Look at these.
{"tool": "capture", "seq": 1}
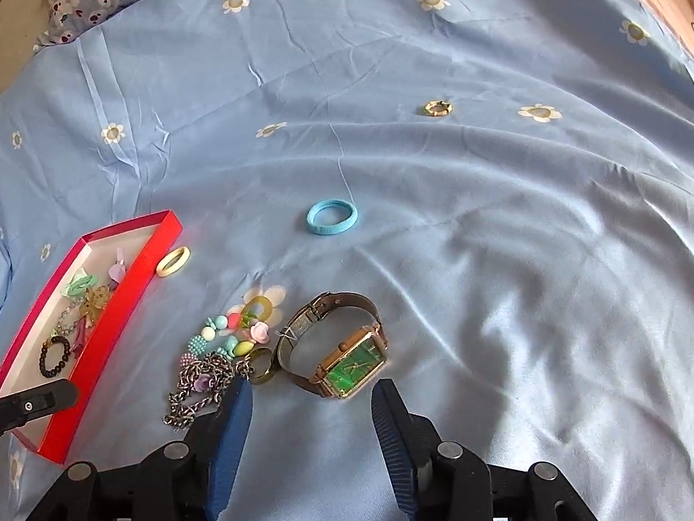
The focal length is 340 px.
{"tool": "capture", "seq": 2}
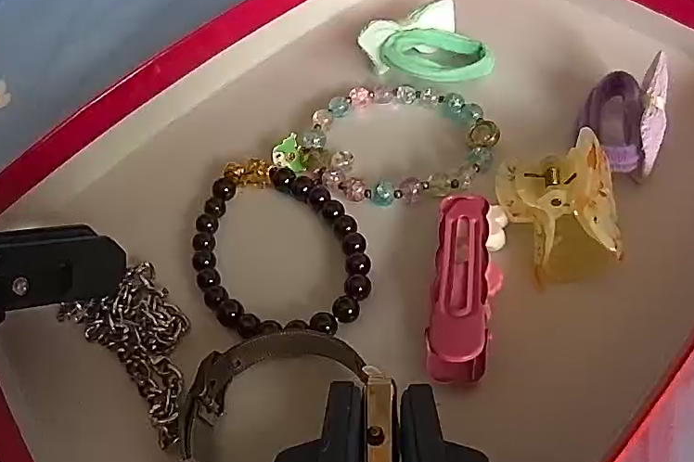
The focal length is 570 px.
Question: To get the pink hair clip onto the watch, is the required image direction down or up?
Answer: Down

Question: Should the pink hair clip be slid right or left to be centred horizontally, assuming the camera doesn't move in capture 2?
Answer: Left

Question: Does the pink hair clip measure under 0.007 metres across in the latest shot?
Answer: No

